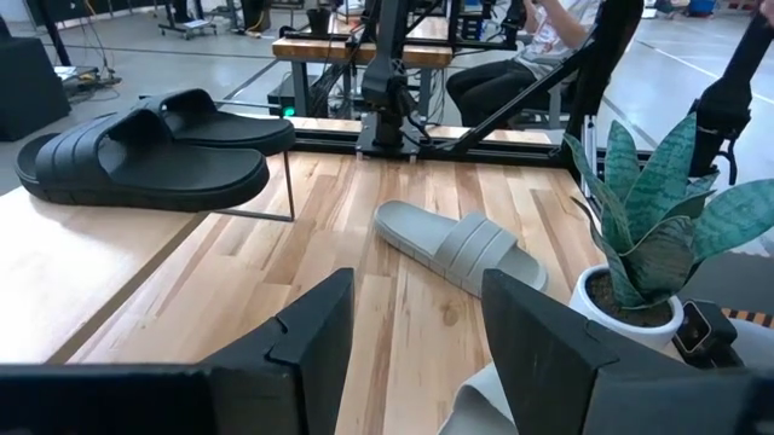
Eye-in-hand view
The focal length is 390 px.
**Question:** Approach-axis distance from fingertips to the black slide at (114,163), please.
**Answer:** Approximately 27.1 centimeters.

**Question:** The black slide at (114,163) — left of the gripper or not? True or false?
**Answer:** True.

